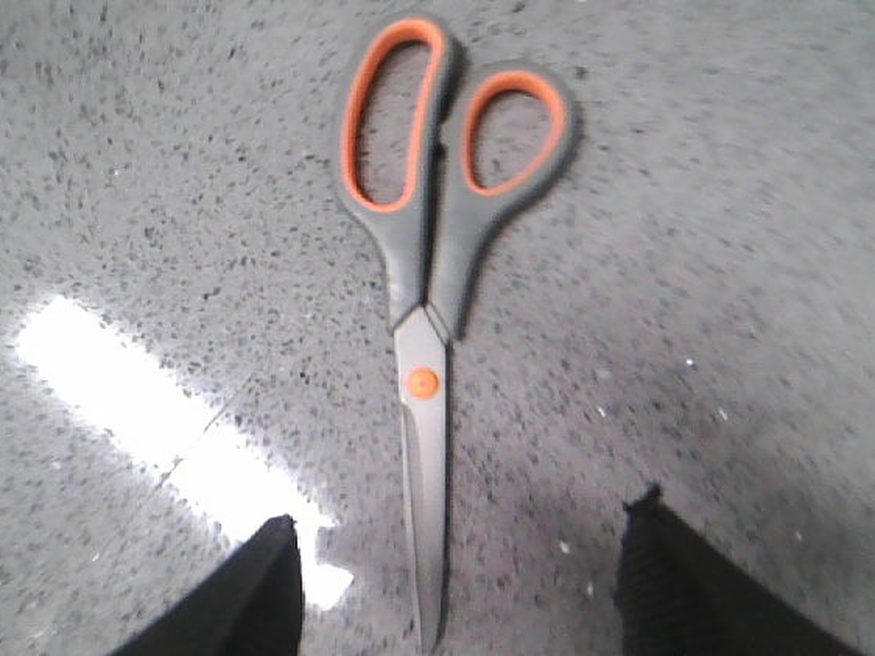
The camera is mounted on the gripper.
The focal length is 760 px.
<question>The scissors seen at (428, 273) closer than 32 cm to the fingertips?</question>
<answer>Yes</answer>
